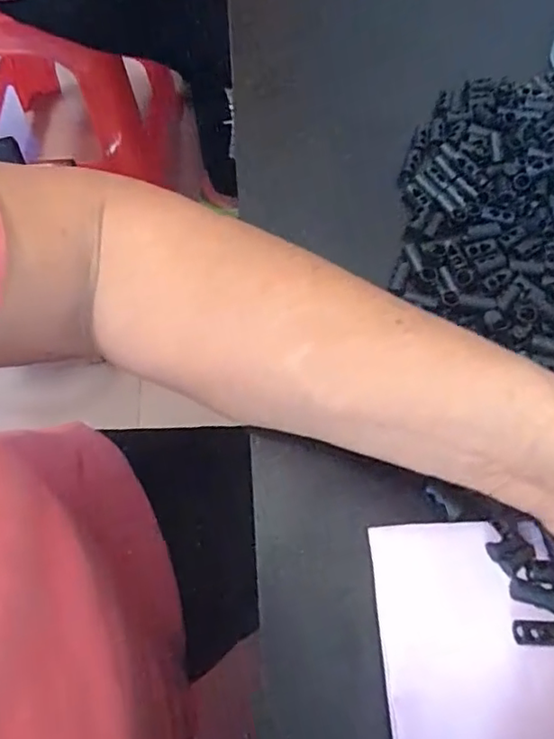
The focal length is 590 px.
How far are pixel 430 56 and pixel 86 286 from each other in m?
0.430

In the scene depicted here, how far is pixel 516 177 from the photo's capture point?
33.2 cm

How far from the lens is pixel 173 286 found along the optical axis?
243mm

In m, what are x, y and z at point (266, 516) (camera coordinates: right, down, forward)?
(-0.005, 0.068, 0.286)

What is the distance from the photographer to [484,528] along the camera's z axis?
27.1 centimetres

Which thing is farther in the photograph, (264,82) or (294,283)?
(264,82)

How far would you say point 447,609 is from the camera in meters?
0.261

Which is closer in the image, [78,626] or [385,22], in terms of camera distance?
[78,626]

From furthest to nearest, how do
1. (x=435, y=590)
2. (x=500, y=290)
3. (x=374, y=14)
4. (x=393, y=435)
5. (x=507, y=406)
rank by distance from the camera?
(x=374, y=14) > (x=500, y=290) > (x=435, y=590) > (x=393, y=435) > (x=507, y=406)

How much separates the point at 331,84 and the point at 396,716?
51.7 cm

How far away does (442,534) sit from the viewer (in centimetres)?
27.0

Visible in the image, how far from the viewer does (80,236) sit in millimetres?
253

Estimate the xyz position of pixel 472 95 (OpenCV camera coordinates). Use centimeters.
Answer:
(12.7, -17.9, 37.0)

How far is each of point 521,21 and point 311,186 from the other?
0.246 metres

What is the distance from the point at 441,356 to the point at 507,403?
0.028 m

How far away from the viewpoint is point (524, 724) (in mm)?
245

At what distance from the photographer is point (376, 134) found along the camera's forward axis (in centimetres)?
58.1

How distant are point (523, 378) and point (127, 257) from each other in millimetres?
163

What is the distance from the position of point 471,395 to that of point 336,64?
1.438ft

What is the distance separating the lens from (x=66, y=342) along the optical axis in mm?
280

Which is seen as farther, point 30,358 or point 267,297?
point 30,358

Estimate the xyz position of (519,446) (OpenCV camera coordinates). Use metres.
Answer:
(0.083, 0.026, 0.205)

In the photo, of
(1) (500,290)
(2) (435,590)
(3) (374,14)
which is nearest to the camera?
(2) (435,590)
